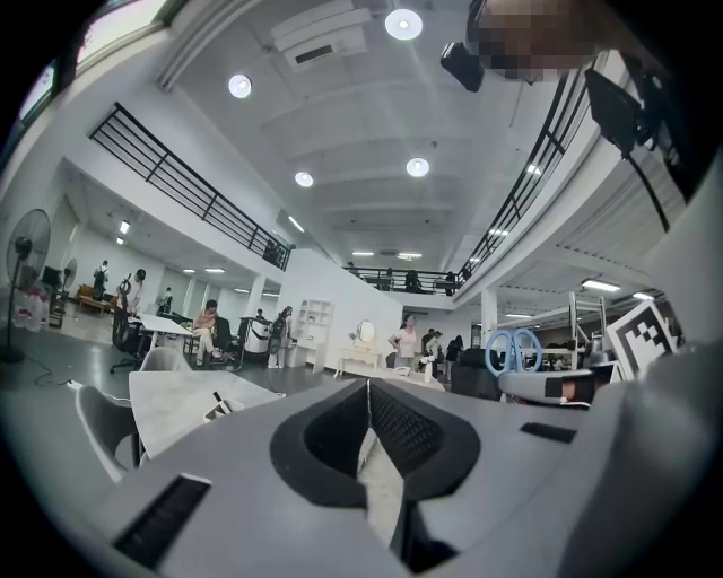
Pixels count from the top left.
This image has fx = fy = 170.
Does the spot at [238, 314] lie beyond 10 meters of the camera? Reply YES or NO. NO.
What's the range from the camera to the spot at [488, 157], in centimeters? Roughly 289.7 centimeters from the viewpoint.
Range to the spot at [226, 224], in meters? I'd estimate 3.248 meters.
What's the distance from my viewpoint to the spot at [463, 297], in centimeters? Estimated at 415.7 centimeters.
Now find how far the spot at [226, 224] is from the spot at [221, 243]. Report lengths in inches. About 22.2 inches, straight-line.
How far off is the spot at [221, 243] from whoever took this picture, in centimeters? The spot at [221, 243] sits about 308.1 centimeters away.
